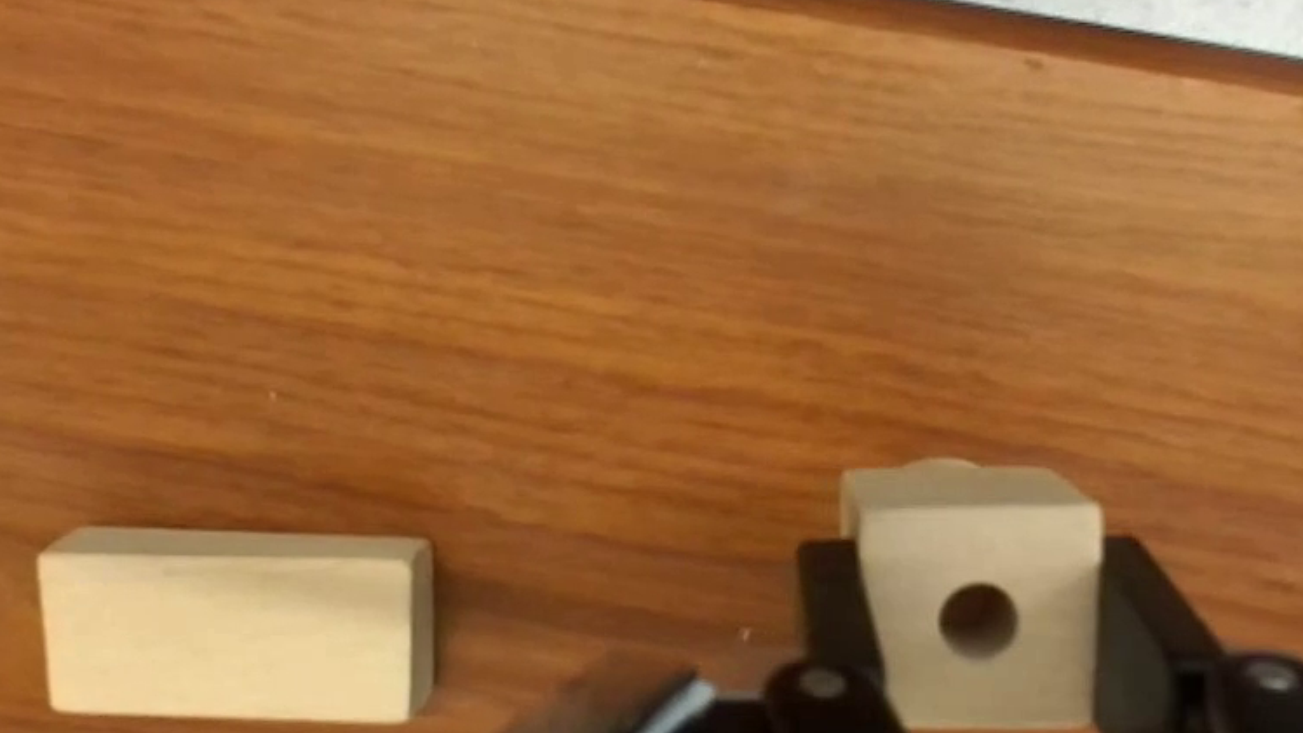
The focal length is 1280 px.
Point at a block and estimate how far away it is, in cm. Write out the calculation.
Pixel: (209, 624)
Edge pixels: (44, 619), (432, 631)
Apparent span = sqrt((432 - 44)**2 + (631 - 619)**2) = 388 px
Physical span ~ 6.2 cm
Distance = focal length * physical span / apparent span = 1280 * 6.2 / 388 = 20.5 cm
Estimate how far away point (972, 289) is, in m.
0.215
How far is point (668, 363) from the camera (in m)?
0.217
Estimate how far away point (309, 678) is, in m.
0.212
